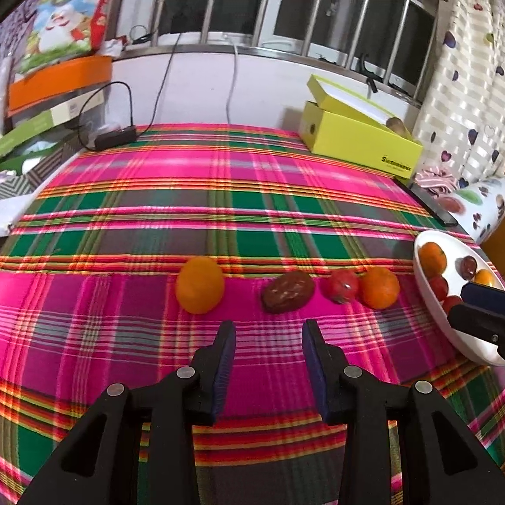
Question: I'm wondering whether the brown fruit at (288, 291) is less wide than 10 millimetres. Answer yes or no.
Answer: No.

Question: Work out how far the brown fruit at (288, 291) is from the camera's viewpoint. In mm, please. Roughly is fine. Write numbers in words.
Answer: One hundred sixty-two millimetres.

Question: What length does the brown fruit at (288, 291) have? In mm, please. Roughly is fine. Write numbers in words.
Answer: Forty-two millimetres.

